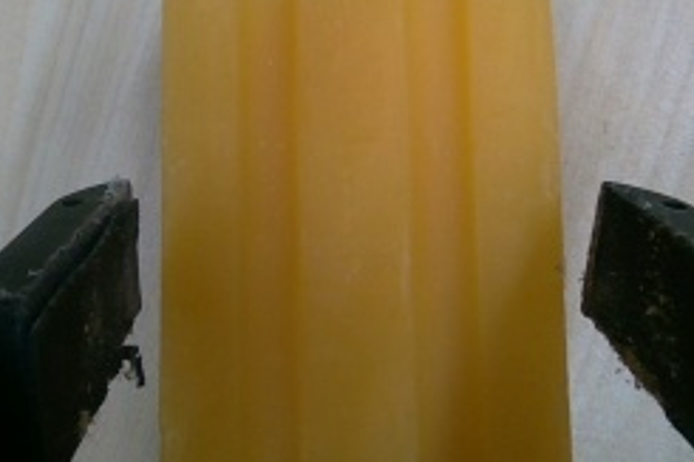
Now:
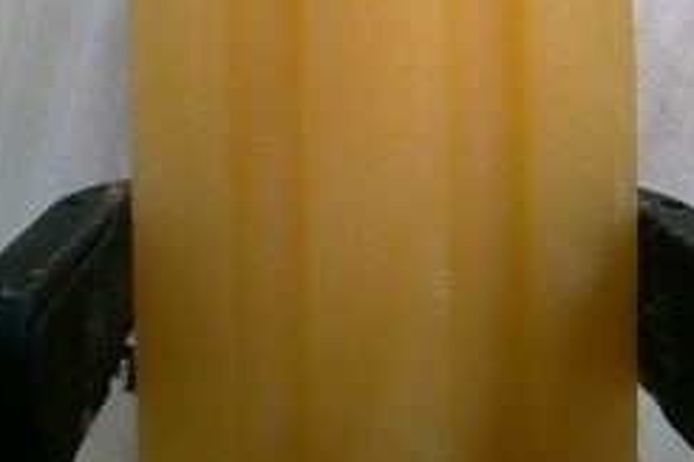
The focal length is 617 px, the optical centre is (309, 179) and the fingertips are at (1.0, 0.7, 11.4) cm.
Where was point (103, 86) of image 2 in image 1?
[140, 111]
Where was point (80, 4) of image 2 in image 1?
[124, 45]
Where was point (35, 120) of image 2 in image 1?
[83, 139]
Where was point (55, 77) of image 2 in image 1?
[101, 104]
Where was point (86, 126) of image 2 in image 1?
[125, 143]
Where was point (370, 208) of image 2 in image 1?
[350, 196]
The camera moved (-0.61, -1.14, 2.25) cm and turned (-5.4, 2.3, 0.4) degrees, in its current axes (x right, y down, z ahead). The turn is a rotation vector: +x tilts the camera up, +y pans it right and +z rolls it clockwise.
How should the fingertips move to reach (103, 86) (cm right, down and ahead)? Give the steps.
Same point in image 1: (140, 111)
Lens distortion: small
Without the rotation = (140, 111) rotated by (5.4, -2.3, -0.4) degrees = (110, 51)
Disparity in y = 51 - 86 = -35 px
Pixels from centre = 51 - 179 = -128 px
Depth = (focal length * move down - pixels from centre * move ahead) / disparity = (617 * (-1.14) - (-128) * 2.25) / (-35) = (-703.38 - (-288)) / (-35) = -415.38 / (-35) = 11.9 cm
Right of the camera = (x - centre x) * depth / focal length = (103 - 309) * 11.9 / 617 = -4.0 cm
Down from the camera = (y - centre y) * depth / focal length = (86 - 179) * 11.9 / 617 = -1.8 cm
Offset = (right, down, depth) - fingertips = (-4.0, -1.8, 11.9) - (1.0, 0.7, 11.4) = (-5.0, -2.5, 0.5) cm
Would closing now pinch that exact spot? no
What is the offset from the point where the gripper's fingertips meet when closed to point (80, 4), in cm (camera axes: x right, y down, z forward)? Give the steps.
Same point in image 1: (124, 45)
Lens distortion: small
Without the rotation = (124, 45) rotated by (5.4, -2.3, -0.4) degrees = (90, -18)
Disparity in y = -18 - 4 = -22 px
Pixels from centre = -18 - 179 = -197 px
Depth = (focal length * move down - pixels from centre * move ahead) / disparity = (617 * (-1.14) - (-197) * 2.25) / (-22) = (-703.38 - (-443.25)) / (-22) = -260.13 / (-22) = 11.8 cm
Right of the camera = (x - centre x) * depth / focal length = (80 - 309) * 11.8 / 617 = -4.4 cm
Down from the camera = (y - centre y) * depth / focal length = (4 - 179) * 11.8 / 617 = -3.3 cm
Offset = (right, down, depth) - fingertips = (-4.4, -3.3, 11.8) - (1.0, 0.7, 11.4) = (-5.4, -4.0, 0.4) cm
Would closing now pinch that exact spot? no
